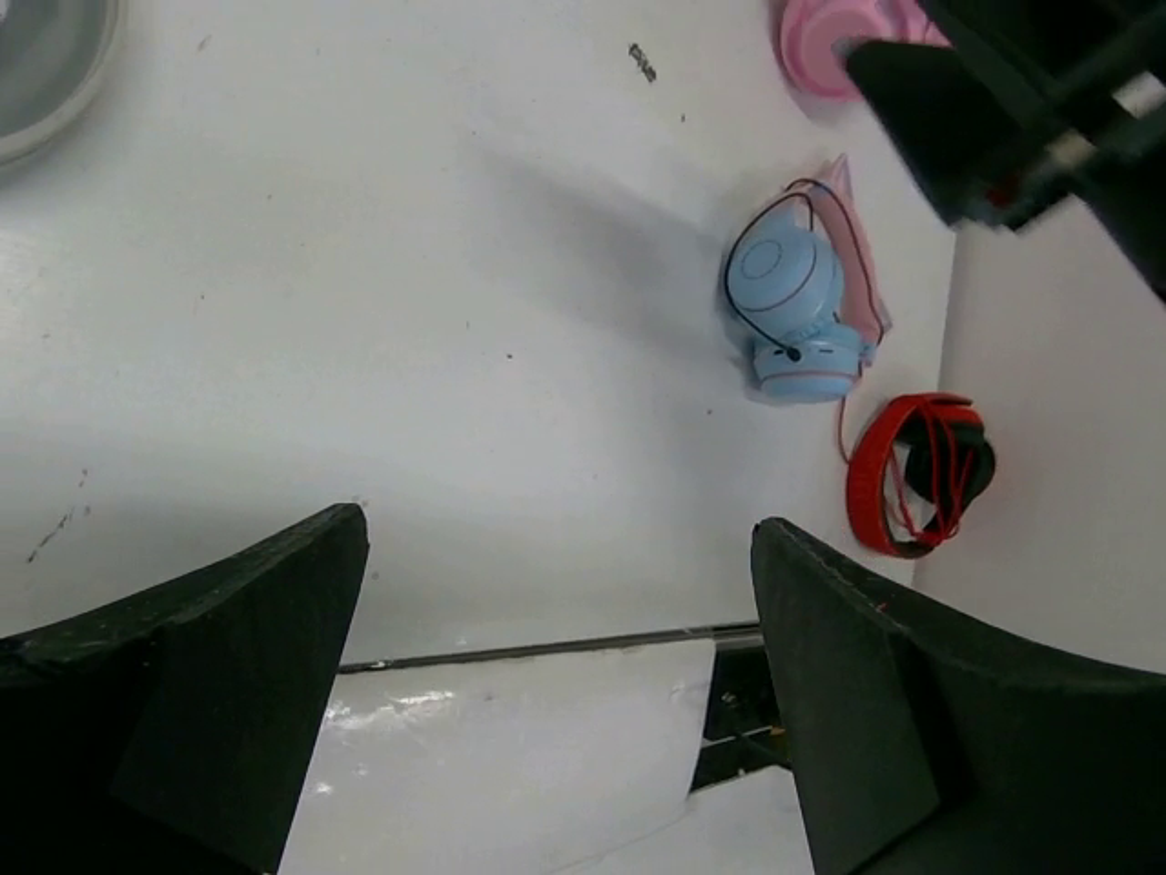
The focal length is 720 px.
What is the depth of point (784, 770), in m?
0.677
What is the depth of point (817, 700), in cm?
10.6
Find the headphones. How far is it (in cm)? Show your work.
Location: (950, 469)
Edge pixels: (866, 546), (968, 399)
Span in the image = √((968 - 866)² + (546 - 399)²) = 179 px
Actual span ≈ 18.4 cm
Distance = focal length · actual span / span in the image = 720 · 18.4 / 179 = 74.0 cm
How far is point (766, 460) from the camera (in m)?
0.610
